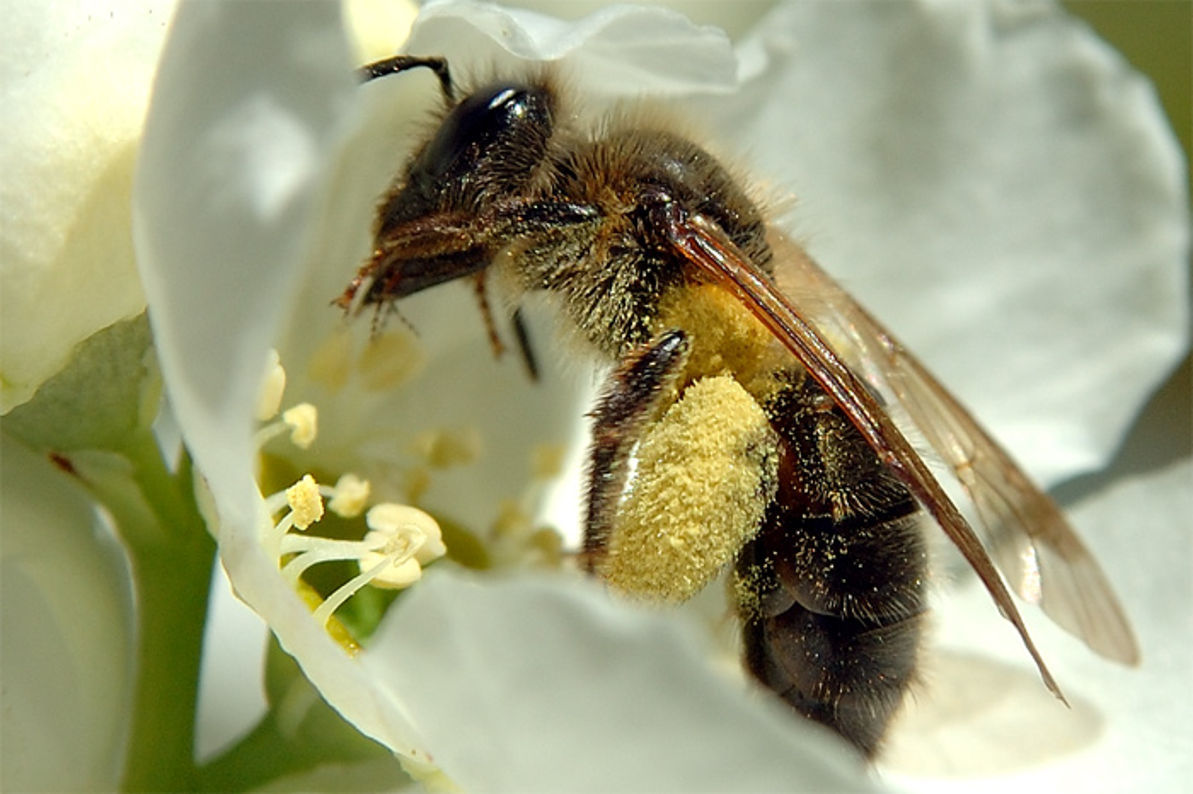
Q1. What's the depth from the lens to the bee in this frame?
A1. 4.0 cm.

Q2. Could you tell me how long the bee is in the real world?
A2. 1.4 cm.

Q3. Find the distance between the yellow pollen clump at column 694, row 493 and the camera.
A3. 4.0 cm.

